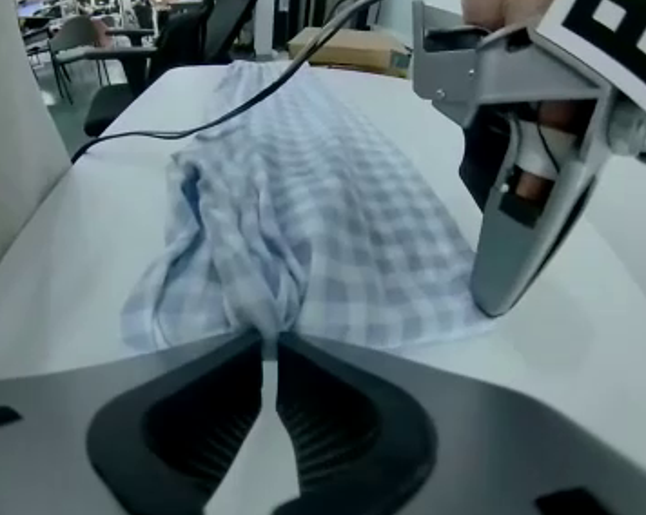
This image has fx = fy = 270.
Of the spot at (x=494, y=374) and the spot at (x=160, y=185), the lower depth value goes to the spot at (x=494, y=374).
Of the spot at (x=55, y=57) and the spot at (x=489, y=370), the shallower in depth is the spot at (x=489, y=370).
As the crow flies, the spot at (x=489, y=370) to the spot at (x=354, y=24) is 1.668 m.
